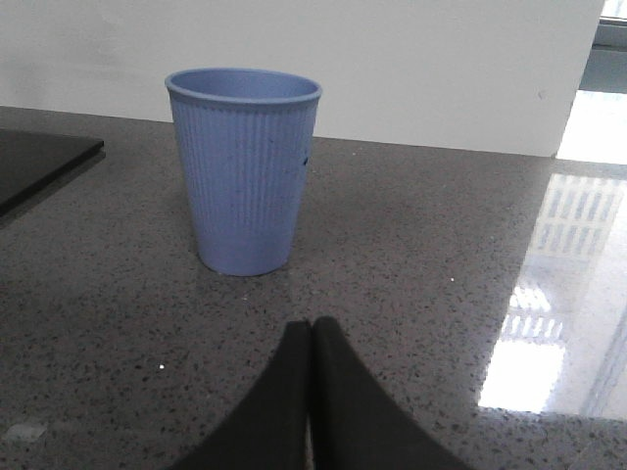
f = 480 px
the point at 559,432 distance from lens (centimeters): 20.3
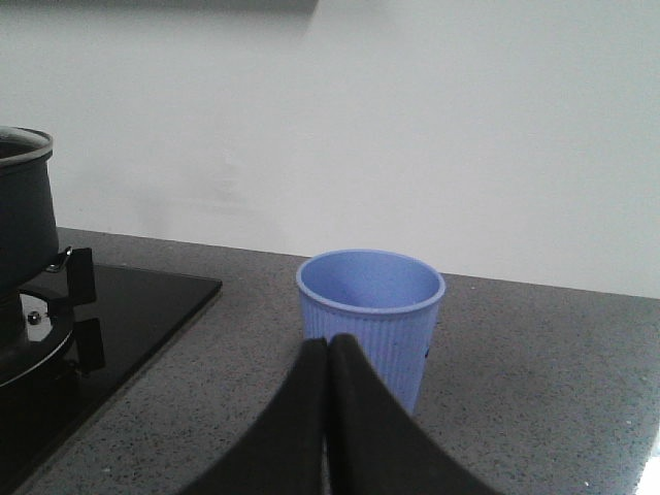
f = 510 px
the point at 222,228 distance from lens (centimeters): 60.7
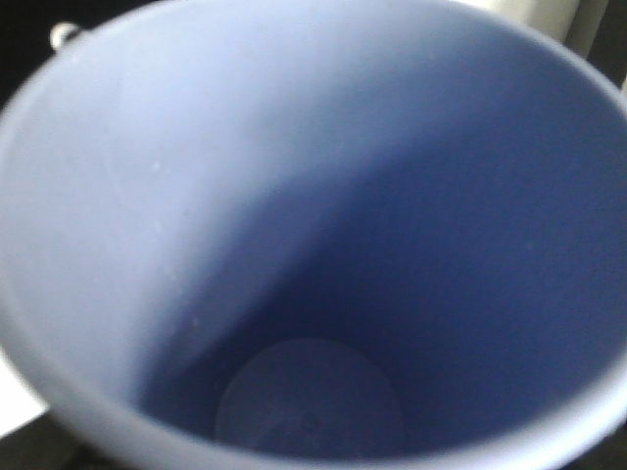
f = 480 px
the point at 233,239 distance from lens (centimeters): 11.6
